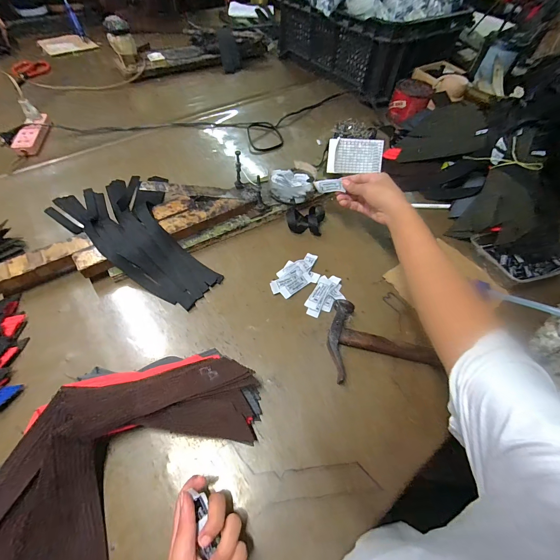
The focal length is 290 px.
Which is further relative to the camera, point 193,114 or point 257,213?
point 193,114

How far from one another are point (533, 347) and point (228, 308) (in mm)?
509

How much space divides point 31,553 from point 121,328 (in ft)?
0.80

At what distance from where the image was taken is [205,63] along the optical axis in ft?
3.30

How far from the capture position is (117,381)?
337 mm

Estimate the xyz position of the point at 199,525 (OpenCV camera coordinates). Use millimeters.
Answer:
(-78, 237, 278)

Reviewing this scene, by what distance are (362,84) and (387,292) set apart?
27.37 inches

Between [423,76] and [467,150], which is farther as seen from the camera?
[423,76]

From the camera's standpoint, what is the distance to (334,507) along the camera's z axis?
1.064ft

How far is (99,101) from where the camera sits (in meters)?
0.92

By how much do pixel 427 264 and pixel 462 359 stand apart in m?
0.14

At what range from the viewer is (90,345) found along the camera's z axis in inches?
16.40

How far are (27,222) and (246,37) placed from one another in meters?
0.97

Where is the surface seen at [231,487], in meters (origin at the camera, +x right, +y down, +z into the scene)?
(-0.056, 0.241, 0.334)

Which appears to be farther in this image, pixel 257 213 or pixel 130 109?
pixel 130 109

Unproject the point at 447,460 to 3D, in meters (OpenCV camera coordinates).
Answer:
(0.195, 0.210, 0.334)

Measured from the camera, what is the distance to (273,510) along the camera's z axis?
32.2 centimetres

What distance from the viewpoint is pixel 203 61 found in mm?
997

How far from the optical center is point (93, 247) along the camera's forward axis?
45.9 cm

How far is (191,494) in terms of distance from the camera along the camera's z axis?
0.950ft

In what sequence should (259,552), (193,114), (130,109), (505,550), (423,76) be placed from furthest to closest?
(193,114)
(130,109)
(423,76)
(259,552)
(505,550)

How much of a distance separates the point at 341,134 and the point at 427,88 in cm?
39.3

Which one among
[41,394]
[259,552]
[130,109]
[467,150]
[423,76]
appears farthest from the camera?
[130,109]
